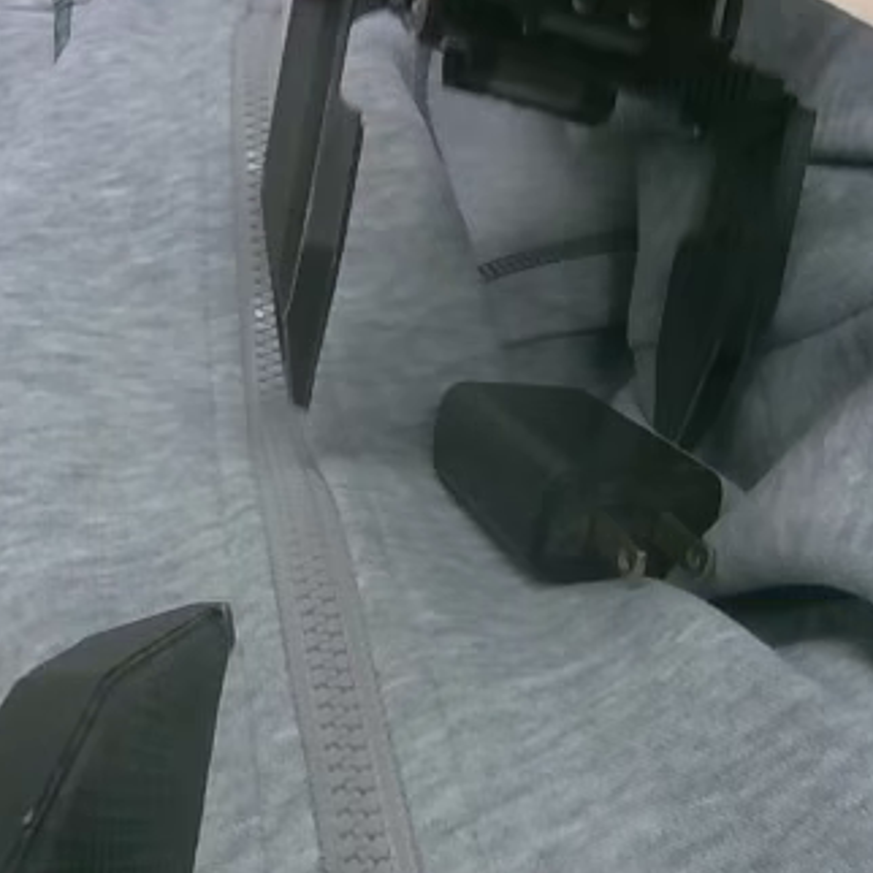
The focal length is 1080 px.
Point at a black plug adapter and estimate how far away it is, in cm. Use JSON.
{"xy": [576, 489], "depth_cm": 17.0}
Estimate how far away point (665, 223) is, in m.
0.212
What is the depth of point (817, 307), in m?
0.195
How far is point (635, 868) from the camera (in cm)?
12.5
